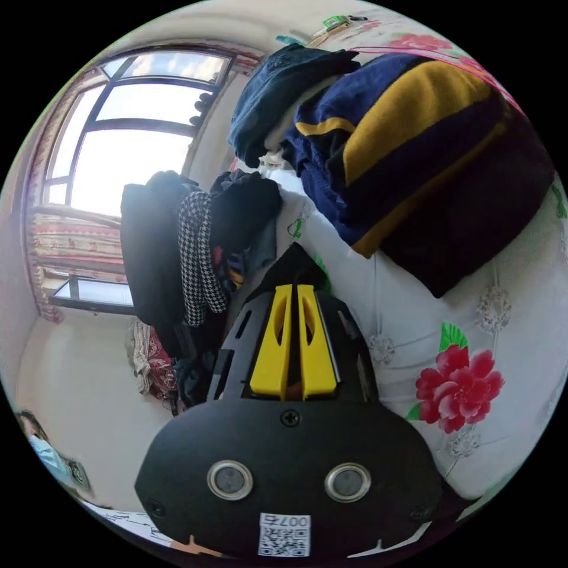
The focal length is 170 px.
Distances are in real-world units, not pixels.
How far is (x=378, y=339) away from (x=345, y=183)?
0.15 metres

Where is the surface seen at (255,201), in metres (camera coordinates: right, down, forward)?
(-0.055, -0.181, 0.311)

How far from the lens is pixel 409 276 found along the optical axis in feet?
0.42

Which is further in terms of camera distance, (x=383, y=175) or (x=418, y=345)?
(x=418, y=345)

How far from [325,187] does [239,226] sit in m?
0.21

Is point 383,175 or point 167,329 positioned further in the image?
point 167,329

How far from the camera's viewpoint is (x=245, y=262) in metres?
0.39

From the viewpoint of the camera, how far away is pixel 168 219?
285 mm

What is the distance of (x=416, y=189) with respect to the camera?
0.09 meters

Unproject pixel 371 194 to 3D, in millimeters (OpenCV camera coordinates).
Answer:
(68, -72, 104)

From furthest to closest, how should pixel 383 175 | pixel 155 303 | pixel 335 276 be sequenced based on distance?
pixel 155 303 > pixel 335 276 > pixel 383 175

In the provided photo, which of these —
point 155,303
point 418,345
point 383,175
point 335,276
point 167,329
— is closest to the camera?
point 383,175

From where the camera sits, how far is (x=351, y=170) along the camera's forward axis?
9.4cm

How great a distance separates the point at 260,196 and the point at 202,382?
74.3cm

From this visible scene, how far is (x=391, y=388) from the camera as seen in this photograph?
4.95 inches

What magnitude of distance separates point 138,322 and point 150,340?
0.826ft

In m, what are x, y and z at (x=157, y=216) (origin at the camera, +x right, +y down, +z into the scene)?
(-0.261, -0.153, 0.269)

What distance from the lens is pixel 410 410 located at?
0.10m

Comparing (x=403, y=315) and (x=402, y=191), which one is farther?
(x=403, y=315)

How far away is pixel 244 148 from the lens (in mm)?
280

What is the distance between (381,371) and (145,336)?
156.2cm

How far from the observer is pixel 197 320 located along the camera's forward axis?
387 millimetres

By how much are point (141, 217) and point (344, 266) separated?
0.39 meters
